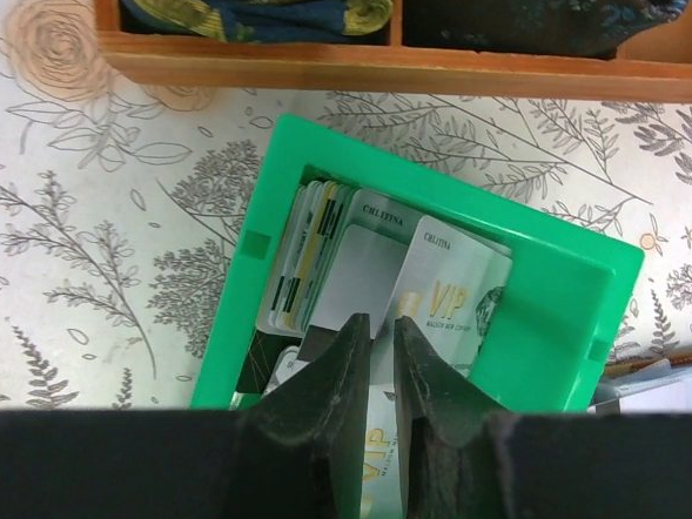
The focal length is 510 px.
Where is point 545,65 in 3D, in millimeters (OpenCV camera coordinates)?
(69, -67, 169)

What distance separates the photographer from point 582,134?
22.7cm

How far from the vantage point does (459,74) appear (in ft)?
0.567

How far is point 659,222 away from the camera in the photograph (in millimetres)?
240

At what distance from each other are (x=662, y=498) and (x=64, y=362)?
223 millimetres

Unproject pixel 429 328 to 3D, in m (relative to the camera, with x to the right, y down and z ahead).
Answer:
(0.027, 0.022, 0.159)

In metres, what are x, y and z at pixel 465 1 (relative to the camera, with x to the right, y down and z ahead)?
(0.037, -0.079, 0.153)

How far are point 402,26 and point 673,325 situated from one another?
0.669ft

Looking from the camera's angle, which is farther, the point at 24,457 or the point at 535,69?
the point at 535,69

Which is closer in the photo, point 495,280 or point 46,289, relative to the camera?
point 495,280

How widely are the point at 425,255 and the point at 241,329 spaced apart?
0.182 ft

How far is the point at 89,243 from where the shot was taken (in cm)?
20.3

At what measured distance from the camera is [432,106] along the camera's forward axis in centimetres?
21.5

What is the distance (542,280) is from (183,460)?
15.1cm

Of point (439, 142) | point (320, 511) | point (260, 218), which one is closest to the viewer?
point (320, 511)

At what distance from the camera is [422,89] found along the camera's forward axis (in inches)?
7.92

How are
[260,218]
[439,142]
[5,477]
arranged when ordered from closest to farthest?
1. [5,477]
2. [260,218]
3. [439,142]

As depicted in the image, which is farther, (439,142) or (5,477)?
(439,142)

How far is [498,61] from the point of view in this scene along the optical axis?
0.167m

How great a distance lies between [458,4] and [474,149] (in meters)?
0.076

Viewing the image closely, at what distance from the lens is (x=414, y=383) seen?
0.312ft

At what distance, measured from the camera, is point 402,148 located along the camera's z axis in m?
0.216

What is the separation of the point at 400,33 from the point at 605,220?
141 mm
